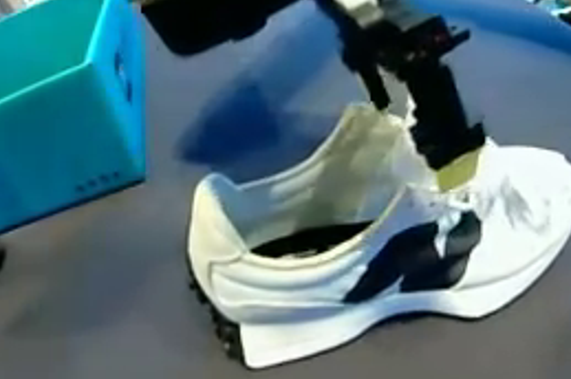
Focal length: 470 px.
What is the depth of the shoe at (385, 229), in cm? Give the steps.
Actual size ≈ 13.4 cm
Edges: (357, 107), (405, 313)
Size in pixels = √((405 - 357)² + (313 - 107)²) = 212 px
Distance from the camera = focal length · actual size / size in pixels = 470 · 13.4 / 212 = 29.7 cm
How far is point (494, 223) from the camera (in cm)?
27.6
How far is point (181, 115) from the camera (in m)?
0.525
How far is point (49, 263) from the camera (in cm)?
39.5
